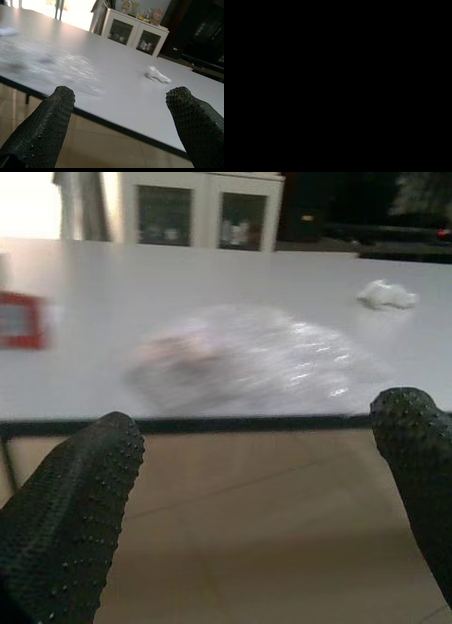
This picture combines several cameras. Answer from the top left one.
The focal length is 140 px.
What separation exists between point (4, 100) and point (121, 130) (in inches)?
42.75

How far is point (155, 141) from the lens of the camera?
218 mm

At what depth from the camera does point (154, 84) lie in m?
0.42

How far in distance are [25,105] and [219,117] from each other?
117.4 cm

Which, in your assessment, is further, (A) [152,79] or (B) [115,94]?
(A) [152,79]

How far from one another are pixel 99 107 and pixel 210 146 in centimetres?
19.4

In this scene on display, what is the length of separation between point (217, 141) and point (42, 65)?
29.0cm

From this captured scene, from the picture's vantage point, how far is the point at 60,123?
0.247 feet

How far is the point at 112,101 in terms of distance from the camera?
27.2cm

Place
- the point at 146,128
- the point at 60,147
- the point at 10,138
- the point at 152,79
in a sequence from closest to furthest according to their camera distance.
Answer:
the point at 10,138
the point at 60,147
the point at 146,128
the point at 152,79

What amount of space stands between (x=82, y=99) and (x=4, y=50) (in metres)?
0.20

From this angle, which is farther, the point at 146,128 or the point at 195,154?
the point at 146,128

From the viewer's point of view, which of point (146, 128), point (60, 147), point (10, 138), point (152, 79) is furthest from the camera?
point (152, 79)

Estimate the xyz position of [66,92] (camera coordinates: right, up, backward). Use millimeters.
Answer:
(-29, -6, -90)

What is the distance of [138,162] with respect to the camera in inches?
34.99

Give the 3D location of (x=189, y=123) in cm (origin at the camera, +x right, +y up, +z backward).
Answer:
(4.2, -2.2, -7.7)

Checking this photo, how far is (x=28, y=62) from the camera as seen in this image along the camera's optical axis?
0.897 ft

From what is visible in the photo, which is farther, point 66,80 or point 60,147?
point 66,80

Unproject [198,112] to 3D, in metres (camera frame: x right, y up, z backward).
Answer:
(0.044, -0.015, -0.071)

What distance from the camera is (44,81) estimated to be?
249mm

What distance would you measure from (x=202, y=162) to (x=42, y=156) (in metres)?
0.07

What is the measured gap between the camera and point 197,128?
71 mm

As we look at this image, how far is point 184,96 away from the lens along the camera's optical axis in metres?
0.09
